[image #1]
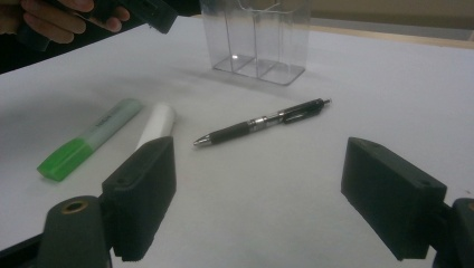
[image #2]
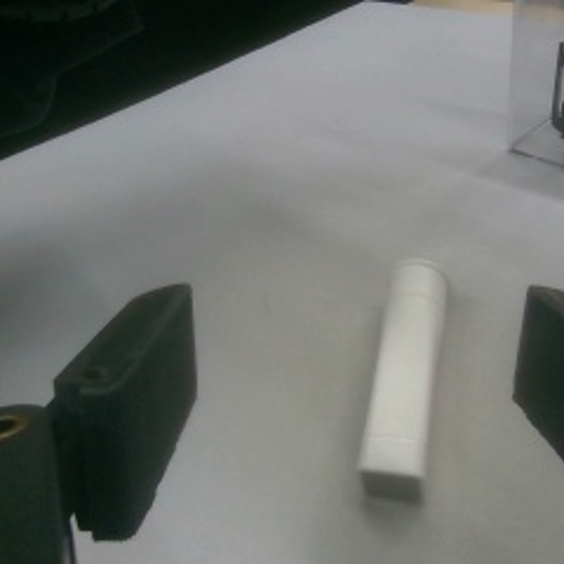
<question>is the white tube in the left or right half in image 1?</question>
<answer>left</answer>
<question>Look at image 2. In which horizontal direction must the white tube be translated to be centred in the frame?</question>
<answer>left</answer>
